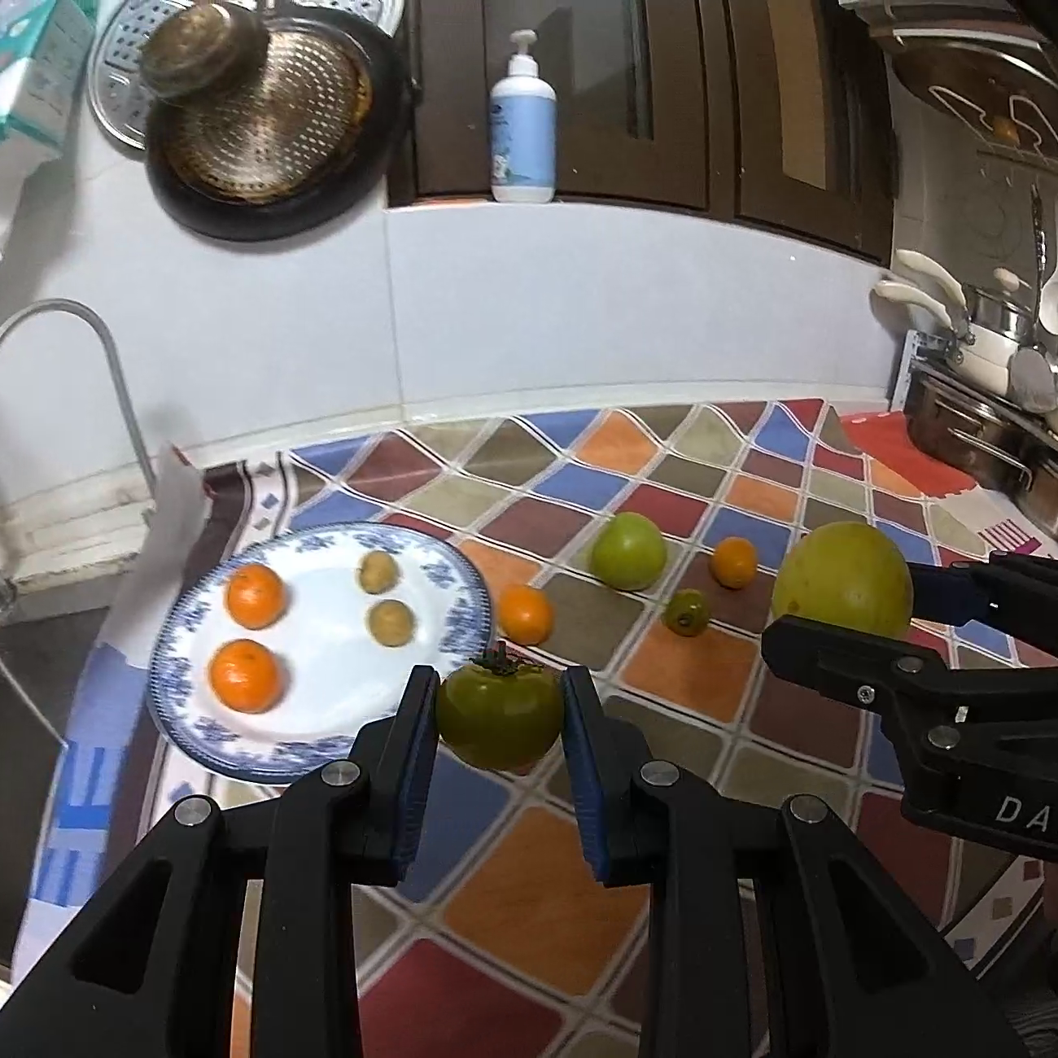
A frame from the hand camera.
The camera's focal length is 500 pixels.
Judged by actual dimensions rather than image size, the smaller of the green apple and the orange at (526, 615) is the orange.
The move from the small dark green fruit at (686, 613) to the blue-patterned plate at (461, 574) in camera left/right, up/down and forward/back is 5.2 inches left, 0.8 inches up and 1.9 inches forward.
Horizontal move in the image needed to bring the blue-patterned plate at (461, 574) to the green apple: right.
